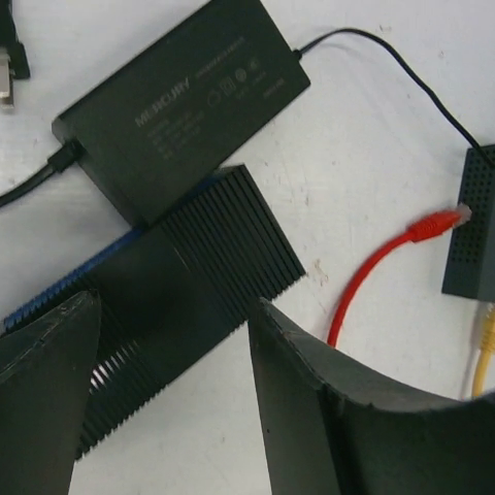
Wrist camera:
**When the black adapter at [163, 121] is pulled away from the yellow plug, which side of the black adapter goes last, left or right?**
right

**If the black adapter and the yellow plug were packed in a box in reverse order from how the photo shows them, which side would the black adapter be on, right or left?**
right

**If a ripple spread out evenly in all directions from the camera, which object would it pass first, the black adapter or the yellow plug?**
the black adapter

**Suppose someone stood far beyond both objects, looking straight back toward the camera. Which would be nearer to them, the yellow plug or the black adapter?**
the yellow plug

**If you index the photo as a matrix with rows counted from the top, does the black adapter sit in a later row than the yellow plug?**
no

